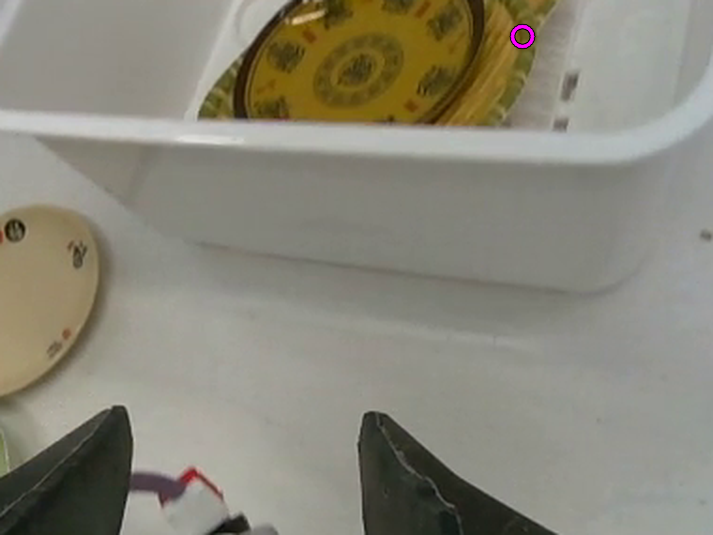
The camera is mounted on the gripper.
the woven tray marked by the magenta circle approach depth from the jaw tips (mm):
271
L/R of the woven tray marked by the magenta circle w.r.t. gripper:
right
